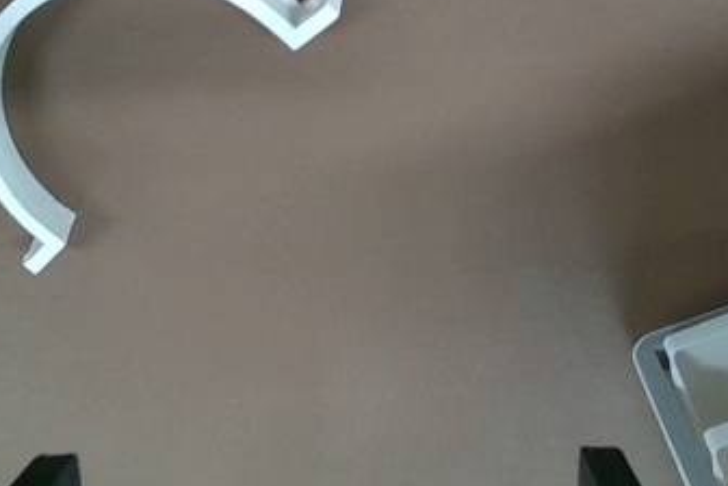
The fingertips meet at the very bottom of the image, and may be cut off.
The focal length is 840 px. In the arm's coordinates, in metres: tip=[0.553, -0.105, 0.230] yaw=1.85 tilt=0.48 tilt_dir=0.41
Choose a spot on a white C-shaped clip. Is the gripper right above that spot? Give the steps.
White C-shaped clip: at (297, 20)
Going straight down, the gripper lands at: (323, 26)
Error right in the image ≈ -0.010 m
Error up in the image ≈ 0.002 m
Image right, in the arm's axes = (cos(yaw), sin(yaw)) = (cos(1.85), sin(1.85)) = (-0.276, 0.961)
Image up, in the arm's axes = (-sin(yaw), cos(yaw)) = (-0.961, -0.276)
Move = error right × image right + error up × image up = -0.010 × (-0.276, 0.961) + 0.002 × (-0.961, -0.276) = (0.001, -0.010) m
Target = tip + move = (0.553, -0.105) + (0.001, -0.010) = (0.554, -0.115) m
Length of the move = √(0.001² + (-0.010)²) = 0.010 m
Lined up (within 0.02 m)? 0.010 < 0.02, so yes
